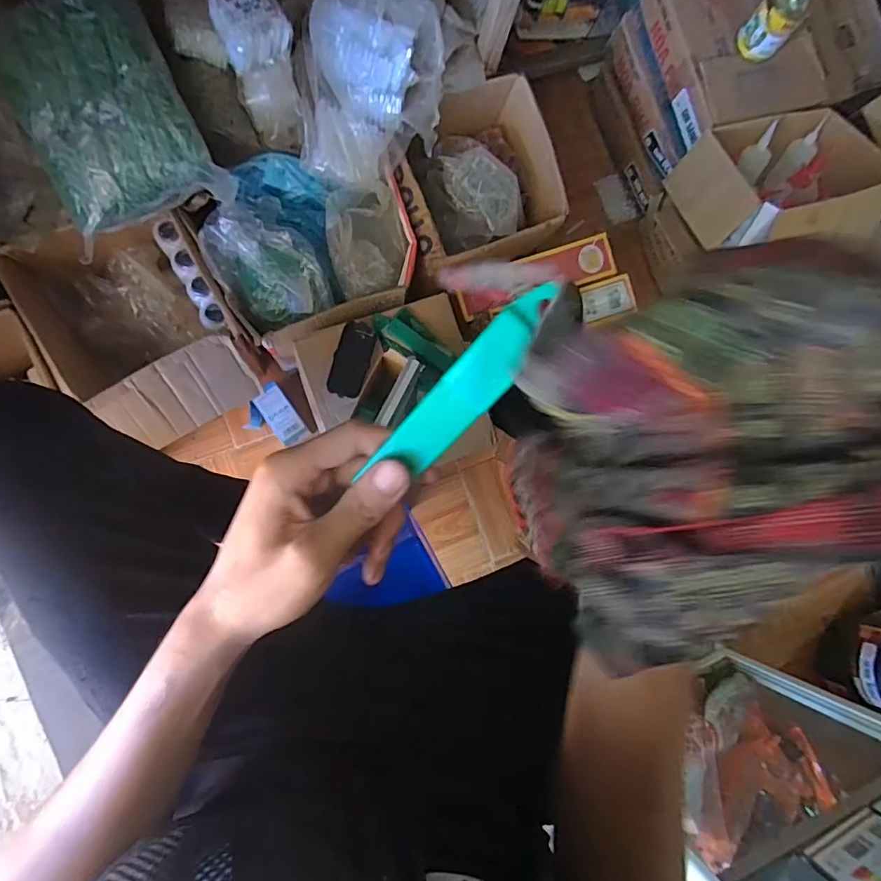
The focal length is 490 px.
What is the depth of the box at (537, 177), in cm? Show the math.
Edges: (404, 206), (552, 144)
Physical size: about 28.2 cm
Size in the image = sqrt((552 - 404)^2 + (206 - 144)^2) = 160 px
Distance = focal length * physical size / size in the image = 490 * 28.2 / 160 = 86.4 cm
